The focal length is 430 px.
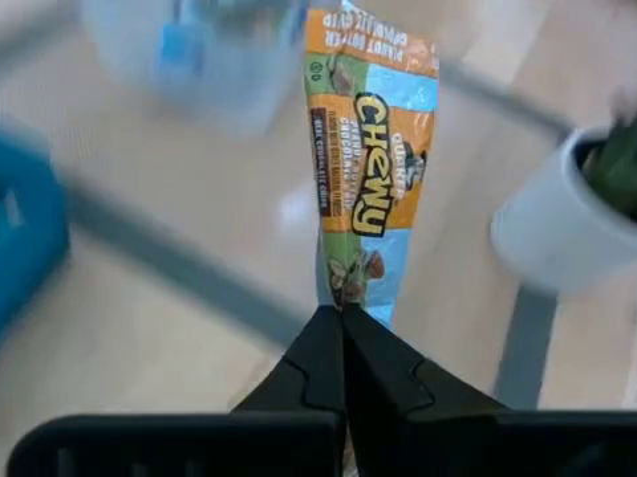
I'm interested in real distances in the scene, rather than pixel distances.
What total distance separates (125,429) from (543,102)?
0.415 meters

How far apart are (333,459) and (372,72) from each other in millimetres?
90

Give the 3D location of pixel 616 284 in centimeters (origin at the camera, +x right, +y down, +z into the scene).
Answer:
(20.2, 3.1, 30.0)

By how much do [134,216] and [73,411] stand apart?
0.106 metres

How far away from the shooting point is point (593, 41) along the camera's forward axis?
43.1 centimetres

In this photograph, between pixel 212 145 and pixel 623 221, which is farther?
pixel 212 145

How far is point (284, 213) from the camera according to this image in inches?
10.45

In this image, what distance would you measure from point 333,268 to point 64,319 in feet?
0.555

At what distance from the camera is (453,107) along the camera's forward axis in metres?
0.343

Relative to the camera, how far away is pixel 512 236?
0.911 feet

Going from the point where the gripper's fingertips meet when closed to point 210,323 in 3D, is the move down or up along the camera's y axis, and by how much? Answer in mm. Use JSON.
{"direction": "down", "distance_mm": 25}

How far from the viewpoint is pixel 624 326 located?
286 mm

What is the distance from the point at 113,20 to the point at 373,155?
0.296 m

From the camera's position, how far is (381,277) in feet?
0.357

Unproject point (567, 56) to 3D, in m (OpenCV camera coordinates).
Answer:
(0.230, -0.169, 0.409)

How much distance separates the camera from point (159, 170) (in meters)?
0.259

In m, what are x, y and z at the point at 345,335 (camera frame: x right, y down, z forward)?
(0.005, 0.020, 0.088)

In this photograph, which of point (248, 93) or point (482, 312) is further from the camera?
point (248, 93)

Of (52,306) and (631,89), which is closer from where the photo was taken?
(52,306)

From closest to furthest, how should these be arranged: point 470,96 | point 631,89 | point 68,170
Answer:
point 68,170, point 470,96, point 631,89

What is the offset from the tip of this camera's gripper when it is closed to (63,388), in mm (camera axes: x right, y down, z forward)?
(-124, 50, 83)

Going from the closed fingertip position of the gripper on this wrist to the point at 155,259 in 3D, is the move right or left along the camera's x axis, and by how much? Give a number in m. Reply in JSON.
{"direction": "left", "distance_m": 0.094}

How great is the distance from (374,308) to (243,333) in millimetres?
133

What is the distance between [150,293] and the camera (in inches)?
8.78

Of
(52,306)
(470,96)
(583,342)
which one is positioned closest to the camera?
(52,306)

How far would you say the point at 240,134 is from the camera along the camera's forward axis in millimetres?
285

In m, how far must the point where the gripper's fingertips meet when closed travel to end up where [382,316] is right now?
0.012
